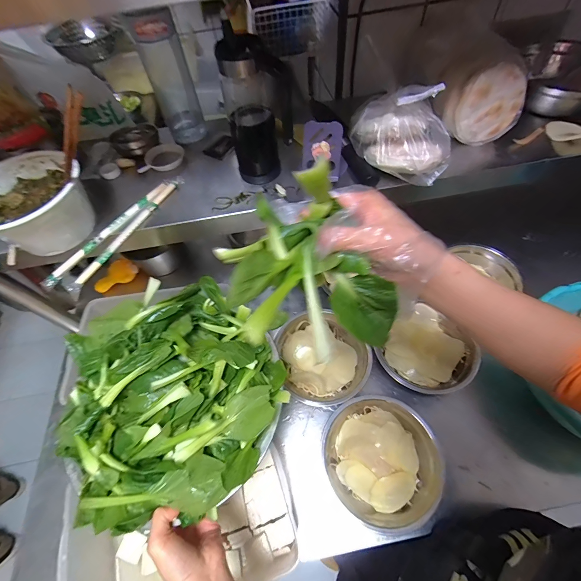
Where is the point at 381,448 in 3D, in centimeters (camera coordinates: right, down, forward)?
(15.3, 26.8, 50.0)

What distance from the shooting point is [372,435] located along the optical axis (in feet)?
1.698

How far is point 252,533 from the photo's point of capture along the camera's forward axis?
17.92 inches

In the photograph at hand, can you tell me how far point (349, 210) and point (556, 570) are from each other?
0.300 metres

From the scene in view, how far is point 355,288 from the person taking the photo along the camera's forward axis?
0.273 metres

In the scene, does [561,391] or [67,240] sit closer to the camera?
[561,391]

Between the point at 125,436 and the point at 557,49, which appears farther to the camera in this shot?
the point at 557,49

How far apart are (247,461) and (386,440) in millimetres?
271

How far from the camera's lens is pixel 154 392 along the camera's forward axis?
1.196 feet

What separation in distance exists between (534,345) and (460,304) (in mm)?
88

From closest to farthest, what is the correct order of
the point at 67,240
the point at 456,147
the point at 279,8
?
the point at 67,240 → the point at 456,147 → the point at 279,8

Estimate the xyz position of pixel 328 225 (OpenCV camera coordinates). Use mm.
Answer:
(32, -55, 248)

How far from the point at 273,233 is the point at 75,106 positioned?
0.947ft

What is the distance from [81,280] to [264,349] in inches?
10.90

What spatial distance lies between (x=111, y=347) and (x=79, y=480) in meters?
0.167

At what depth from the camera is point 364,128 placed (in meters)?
0.462

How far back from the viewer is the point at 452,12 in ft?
1.556

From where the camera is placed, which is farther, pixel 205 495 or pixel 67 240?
pixel 67 240

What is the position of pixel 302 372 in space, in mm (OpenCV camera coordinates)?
(24, 164, 594)

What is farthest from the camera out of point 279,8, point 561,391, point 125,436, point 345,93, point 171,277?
point 171,277

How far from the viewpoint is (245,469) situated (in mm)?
343

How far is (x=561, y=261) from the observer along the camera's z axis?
714 mm

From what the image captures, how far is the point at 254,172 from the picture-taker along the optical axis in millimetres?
500
